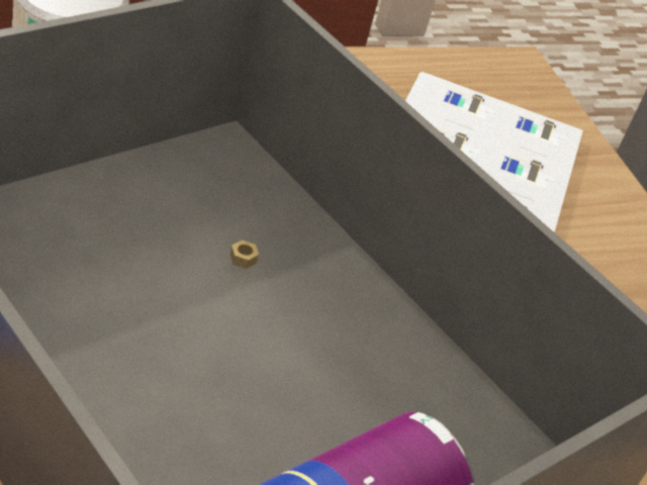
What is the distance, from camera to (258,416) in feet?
2.187

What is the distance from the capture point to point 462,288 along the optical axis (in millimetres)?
725

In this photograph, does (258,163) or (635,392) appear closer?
(635,392)

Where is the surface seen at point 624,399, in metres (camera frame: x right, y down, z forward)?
(0.166, 0.087, 0.645)

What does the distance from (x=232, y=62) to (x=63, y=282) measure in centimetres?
21.3

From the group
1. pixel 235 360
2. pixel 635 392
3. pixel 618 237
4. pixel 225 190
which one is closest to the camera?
pixel 635 392

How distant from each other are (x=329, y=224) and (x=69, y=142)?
0.185m

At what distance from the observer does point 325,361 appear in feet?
2.328

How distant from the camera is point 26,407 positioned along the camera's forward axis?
53.7 centimetres

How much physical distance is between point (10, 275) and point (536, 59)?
53.8 centimetres

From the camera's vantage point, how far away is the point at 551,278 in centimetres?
66.2

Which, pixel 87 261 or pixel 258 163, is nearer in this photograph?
pixel 87 261

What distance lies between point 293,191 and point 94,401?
240mm

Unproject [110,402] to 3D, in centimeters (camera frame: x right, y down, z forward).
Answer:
(-11.9, 9.0, 65.1)

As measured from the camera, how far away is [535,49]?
1.052 metres

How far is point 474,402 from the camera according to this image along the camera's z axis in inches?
27.99

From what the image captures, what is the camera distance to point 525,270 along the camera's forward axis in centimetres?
67.7
